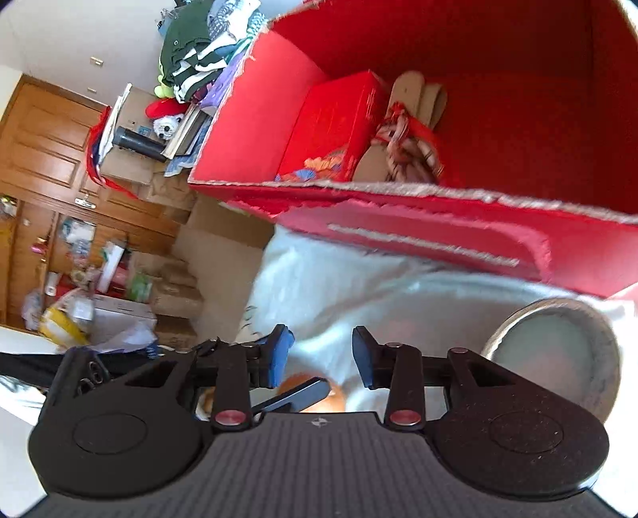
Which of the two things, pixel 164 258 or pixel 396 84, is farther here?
pixel 164 258

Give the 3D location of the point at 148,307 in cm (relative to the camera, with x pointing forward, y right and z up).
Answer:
(145.6, -97.9, -28.0)

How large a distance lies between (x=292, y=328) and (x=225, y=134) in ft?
0.572

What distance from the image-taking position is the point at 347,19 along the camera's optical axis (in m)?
0.187

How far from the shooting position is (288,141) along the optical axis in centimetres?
26.2

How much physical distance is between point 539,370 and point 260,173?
0.253 metres

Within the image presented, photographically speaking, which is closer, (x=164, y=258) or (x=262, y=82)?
(x=262, y=82)

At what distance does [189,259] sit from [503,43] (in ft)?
6.857

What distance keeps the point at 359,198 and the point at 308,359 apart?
6.67 inches

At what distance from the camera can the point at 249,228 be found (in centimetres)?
133.3

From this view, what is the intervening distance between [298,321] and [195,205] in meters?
1.021

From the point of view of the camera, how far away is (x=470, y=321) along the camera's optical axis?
16.1 cm

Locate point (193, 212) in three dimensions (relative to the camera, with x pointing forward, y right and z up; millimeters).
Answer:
(1116, -518, 183)

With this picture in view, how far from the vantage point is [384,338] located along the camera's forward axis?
0.197 meters

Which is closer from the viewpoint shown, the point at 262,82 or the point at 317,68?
the point at 262,82

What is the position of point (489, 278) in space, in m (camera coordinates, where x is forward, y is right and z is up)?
(0.159, 0.102, -0.013)

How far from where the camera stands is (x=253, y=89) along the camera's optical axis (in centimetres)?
22.0

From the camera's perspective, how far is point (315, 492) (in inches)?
1.47

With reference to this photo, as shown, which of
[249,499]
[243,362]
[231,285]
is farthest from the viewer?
[231,285]

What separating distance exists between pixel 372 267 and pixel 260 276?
135 mm

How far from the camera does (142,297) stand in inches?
60.04

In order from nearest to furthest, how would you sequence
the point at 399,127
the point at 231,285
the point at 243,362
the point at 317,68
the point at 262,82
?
1. the point at 243,362
2. the point at 399,127
3. the point at 262,82
4. the point at 317,68
5. the point at 231,285

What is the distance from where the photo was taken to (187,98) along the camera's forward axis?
569 millimetres
